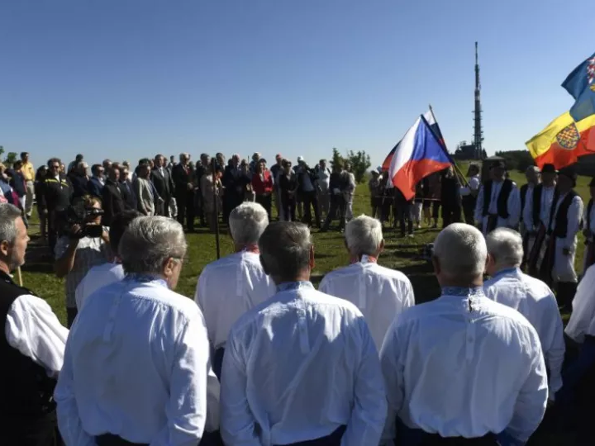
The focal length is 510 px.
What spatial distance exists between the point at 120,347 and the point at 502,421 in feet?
5.27

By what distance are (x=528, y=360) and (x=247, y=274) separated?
1816 millimetres

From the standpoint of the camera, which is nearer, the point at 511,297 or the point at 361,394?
the point at 361,394

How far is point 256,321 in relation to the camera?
6.66 feet

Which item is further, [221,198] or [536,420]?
[221,198]

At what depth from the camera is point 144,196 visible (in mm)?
12034

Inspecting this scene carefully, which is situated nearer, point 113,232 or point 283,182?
point 113,232

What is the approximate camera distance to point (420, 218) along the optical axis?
15.9m

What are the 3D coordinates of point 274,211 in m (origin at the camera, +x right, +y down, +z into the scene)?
(-0.88, -0.46, 19.64)

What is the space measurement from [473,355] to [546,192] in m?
6.66

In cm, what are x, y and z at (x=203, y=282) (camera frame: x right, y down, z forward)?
(-63, 40, 341)

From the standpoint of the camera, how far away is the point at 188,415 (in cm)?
195

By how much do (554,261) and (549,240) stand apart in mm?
320

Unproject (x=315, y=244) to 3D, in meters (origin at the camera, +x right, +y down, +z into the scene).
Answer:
(0.45, 0.53, 12.65)

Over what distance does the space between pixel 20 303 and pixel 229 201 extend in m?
11.8

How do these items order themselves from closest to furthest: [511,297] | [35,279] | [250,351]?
[250,351] < [511,297] < [35,279]

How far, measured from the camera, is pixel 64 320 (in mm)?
6864

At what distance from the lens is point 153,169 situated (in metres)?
13.6

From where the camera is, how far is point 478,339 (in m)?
2.01

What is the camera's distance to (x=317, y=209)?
1543 centimetres

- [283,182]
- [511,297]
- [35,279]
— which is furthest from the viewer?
[283,182]

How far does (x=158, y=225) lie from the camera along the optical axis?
2.16 m

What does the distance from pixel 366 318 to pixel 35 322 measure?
1827 millimetres
